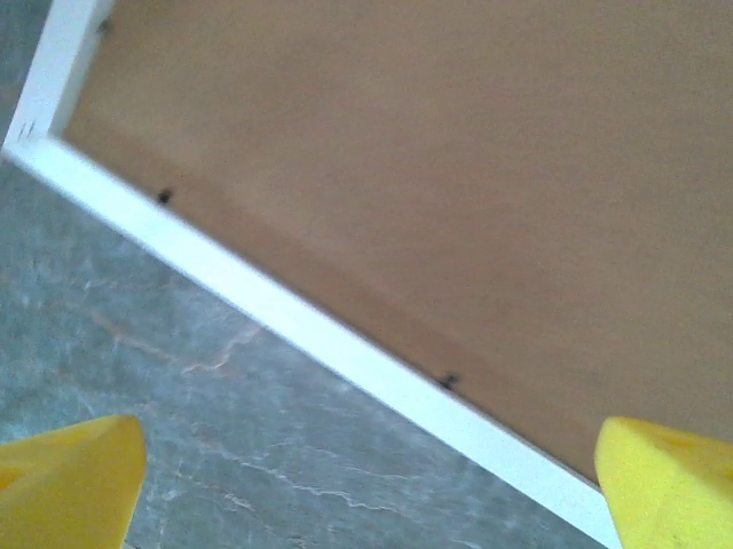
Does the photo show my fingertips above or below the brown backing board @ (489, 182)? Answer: below
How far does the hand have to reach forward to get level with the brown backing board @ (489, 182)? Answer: approximately 0.099 m
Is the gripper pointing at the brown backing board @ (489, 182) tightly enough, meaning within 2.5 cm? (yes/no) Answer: no
